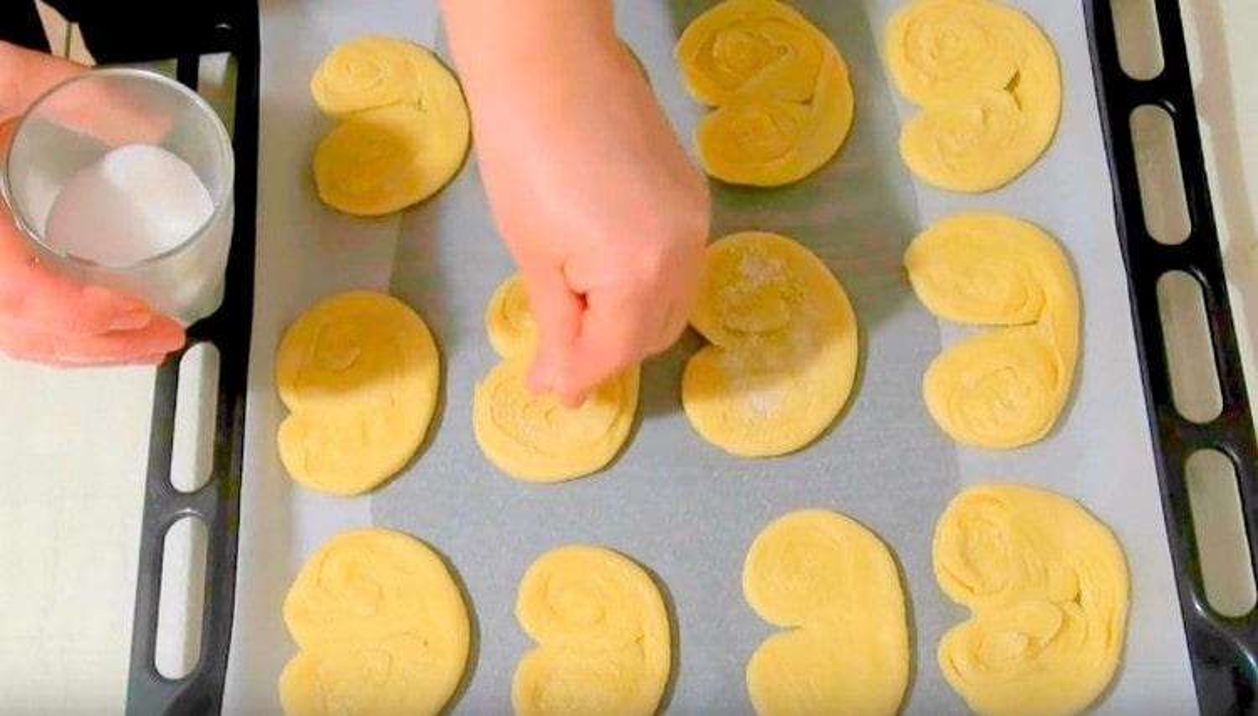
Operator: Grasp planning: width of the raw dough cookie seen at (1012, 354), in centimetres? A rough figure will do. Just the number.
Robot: 6
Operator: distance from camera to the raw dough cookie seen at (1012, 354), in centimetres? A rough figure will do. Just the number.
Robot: 82
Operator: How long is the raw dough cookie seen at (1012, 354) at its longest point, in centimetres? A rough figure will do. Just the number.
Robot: 9
